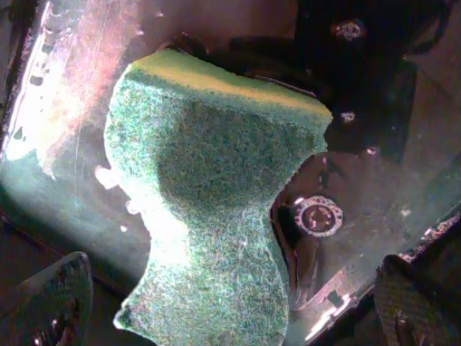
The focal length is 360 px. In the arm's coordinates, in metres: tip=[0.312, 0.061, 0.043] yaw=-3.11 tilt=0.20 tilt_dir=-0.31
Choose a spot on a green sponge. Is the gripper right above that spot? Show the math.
Green sponge: at (208, 201)
Where the gripper would land: (245, 222)
Error right in the image ≈ -0.012 m
Error up in the image ≈ 0.007 m
Image right, in the arm's axes = (cos(yaw), sin(yaw)) = (cos(-3.11), sin(-3.11)) = (-1.000, -0.032)
Image up, in the arm's axes = (-sin(yaw), cos(yaw)) = (0.032, -1.000)
Move = error right × image right + error up × image up = -0.012 × (-1.000, -0.032) + 0.007 × (0.032, -1.000) = (0.012, -0.007) m
Target = tip + move = (0.312, 0.061) + (0.012, -0.007) = (0.324, 0.054) m
Distance to move = √(0.012² + (-0.007)²) = 0.014 m
Lined up (within 0.02 m)? 0.014 < 0.02, so yes
